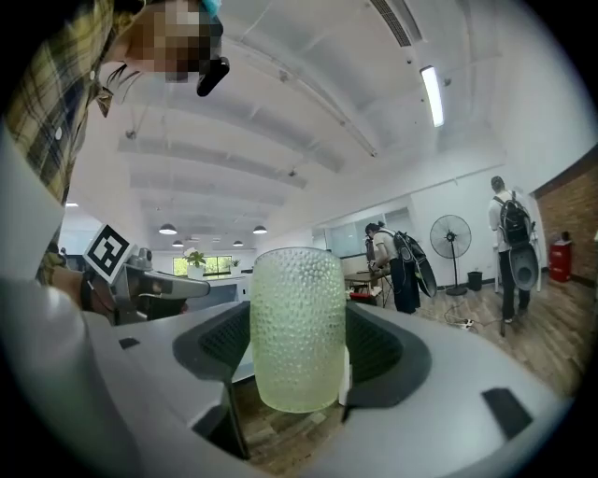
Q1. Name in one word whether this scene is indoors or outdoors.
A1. Indoors

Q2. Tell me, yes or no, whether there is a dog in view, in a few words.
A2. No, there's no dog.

Q3. Which one is closer up, the dimpled translucent cup at pixel (298, 322) or the spot at pixel (280, 112)? Return JSON.
A3. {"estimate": "dimpled translucent cup at pixel (298, 322)"}

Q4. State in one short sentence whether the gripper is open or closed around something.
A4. The gripper is partly open, with its jaws on either side of a textured cup.

Q5. is the spot at pixel (360, 325) further away than 0.3 ft from cam
Return JSON.
A5. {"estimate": false}

